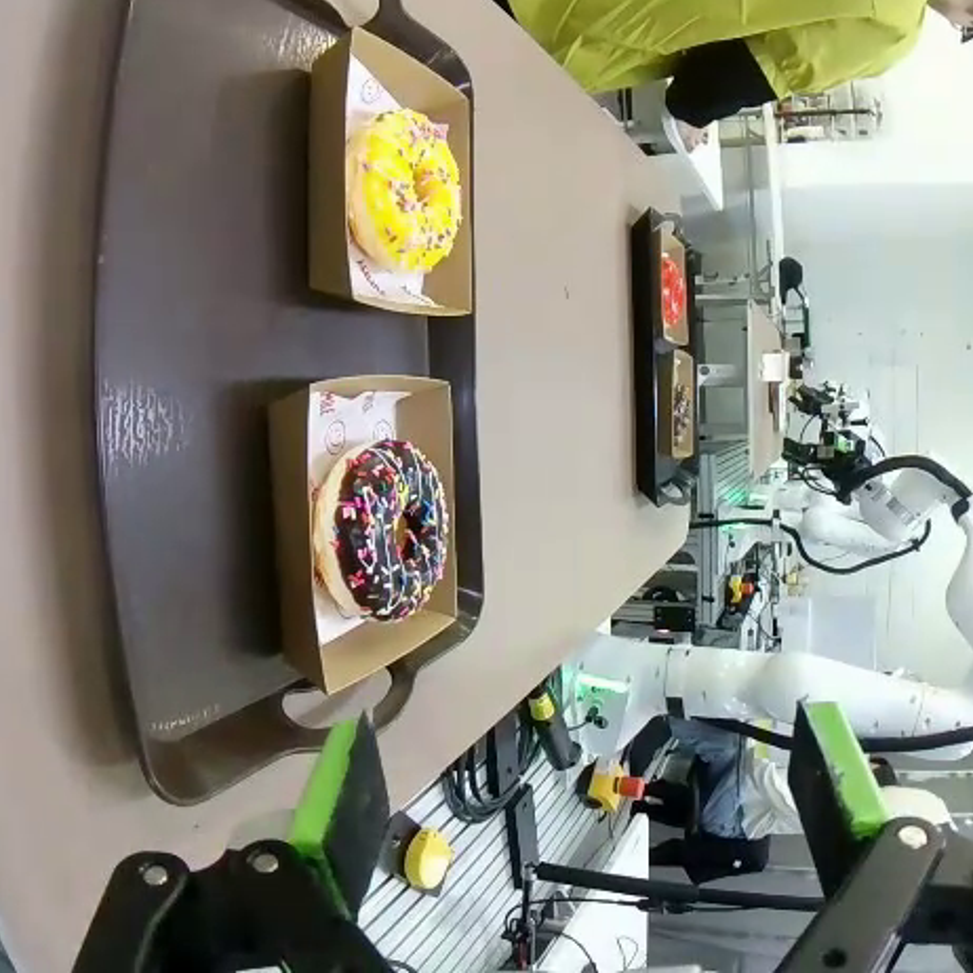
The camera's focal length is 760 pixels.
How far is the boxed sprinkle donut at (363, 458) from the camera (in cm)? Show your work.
Actual span ≈ 14.9 cm
Opposite edges: (359, 377), (369, 674)
Span in pixels = √((369 − 359)² + (674 − 377)²) = 297 px
Distance from the camera = focal length × actual span / span in pixels = 760 × 14.9 / 297 = 38.1 cm
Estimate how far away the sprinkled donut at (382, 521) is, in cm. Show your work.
Actual span ≈ 9.0 cm
Opposite edges: (380, 441), (380, 620)
Span in pixels = 620 − 441 = 179 px
Distance from the camera = focal length × actual span / span in pixels = 760 × 9.0 / 179 = 38.2 cm
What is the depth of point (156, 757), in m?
0.259
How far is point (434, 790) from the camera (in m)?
0.759
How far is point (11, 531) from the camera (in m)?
0.213
